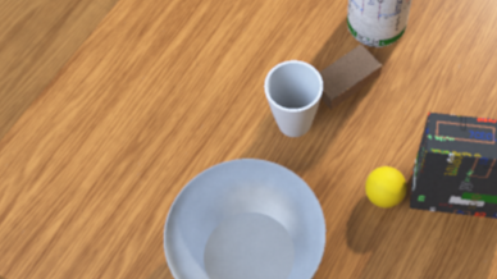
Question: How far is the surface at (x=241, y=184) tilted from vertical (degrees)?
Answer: 27

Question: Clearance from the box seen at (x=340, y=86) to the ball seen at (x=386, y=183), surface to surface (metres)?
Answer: 0.087

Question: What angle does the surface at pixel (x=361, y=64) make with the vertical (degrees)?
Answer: 90

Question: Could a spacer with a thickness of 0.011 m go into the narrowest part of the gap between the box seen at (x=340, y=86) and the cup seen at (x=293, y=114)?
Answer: Yes

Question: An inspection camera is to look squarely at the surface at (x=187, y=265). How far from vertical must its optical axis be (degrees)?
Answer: 55

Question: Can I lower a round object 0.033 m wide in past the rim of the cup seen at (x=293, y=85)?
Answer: Yes

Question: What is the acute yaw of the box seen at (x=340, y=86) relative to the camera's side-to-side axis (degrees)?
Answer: 36

